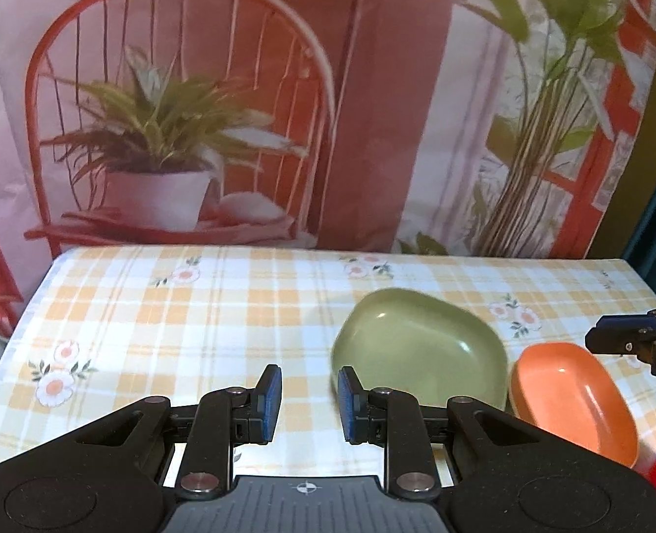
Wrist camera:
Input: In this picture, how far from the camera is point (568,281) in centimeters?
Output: 44.6
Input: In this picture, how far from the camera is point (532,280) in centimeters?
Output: 43.5
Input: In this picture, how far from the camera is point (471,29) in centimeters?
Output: 33.1
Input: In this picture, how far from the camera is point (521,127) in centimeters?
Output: 41.4
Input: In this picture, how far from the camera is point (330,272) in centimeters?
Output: 39.5
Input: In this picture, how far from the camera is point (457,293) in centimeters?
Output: 39.5
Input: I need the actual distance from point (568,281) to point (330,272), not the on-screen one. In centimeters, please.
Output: 35.4
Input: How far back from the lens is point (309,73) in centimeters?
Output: 36.1
